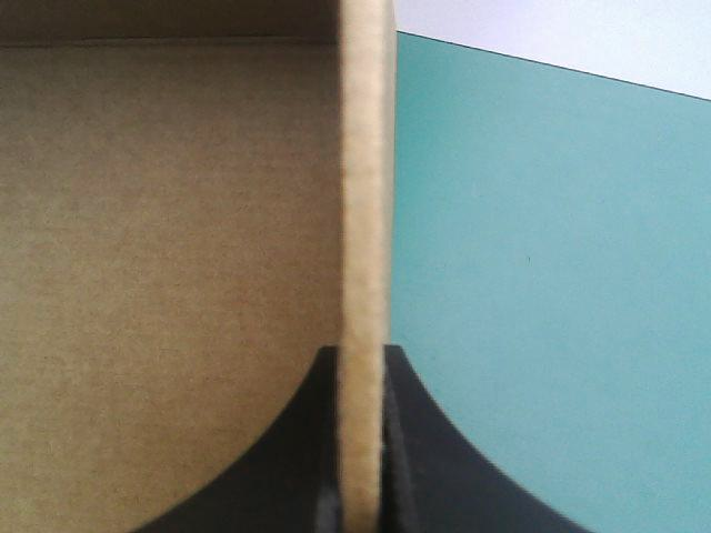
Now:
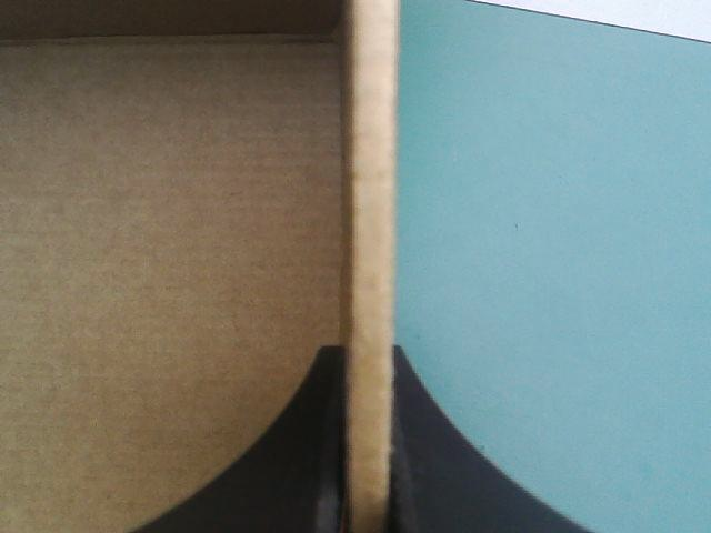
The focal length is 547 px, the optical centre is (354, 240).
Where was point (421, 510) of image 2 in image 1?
on the gripper
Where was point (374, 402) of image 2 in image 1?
moved
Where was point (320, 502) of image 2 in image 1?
on the gripper
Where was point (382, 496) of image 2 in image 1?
moved
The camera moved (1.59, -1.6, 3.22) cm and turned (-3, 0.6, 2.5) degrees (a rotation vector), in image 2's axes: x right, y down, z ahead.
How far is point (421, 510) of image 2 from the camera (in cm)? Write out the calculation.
Match in image 1: it moves with the camera, so can't triangulate
Depth by eye ≈ 6.4 cm
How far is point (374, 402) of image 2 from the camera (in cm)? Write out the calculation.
Match in image 1: it moved, so can't triangulate
Depth by eye ≈ 7.2 cm
